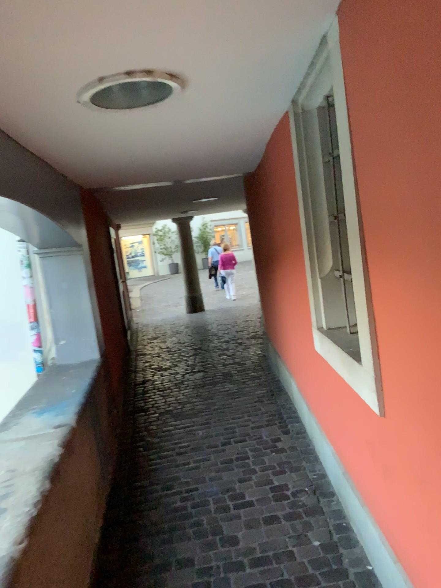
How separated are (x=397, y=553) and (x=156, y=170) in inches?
111

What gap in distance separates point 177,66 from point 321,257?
3.93ft

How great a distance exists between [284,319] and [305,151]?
152cm

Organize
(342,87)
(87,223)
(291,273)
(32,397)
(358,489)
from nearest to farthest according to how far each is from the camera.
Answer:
(342,87) → (358,489) → (32,397) → (291,273) → (87,223)

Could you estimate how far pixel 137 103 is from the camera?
1.89 meters

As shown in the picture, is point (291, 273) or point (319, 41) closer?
point (319, 41)

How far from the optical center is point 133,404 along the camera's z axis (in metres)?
4.42

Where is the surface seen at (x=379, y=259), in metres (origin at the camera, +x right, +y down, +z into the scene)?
(0.46, -0.08, 1.40)

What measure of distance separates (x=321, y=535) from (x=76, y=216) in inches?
94.4

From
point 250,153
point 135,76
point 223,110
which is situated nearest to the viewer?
point 135,76

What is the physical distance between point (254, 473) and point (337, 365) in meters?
1.05

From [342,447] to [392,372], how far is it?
1056 mm

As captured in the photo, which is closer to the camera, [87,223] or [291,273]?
[291,273]

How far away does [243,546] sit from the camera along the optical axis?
221cm

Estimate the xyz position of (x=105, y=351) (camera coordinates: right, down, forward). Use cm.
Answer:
(-85, 48, 368)

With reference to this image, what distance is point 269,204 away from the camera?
13.4ft

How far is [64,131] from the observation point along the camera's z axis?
211 centimetres

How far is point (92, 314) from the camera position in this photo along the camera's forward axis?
12.0 ft

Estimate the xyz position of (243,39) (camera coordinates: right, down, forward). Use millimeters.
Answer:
(72, -750, 1479)

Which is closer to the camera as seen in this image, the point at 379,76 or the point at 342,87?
the point at 379,76

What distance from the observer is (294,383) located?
3.80 metres

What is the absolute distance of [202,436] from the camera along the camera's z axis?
3.53m

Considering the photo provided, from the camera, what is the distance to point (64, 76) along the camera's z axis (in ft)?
4.94
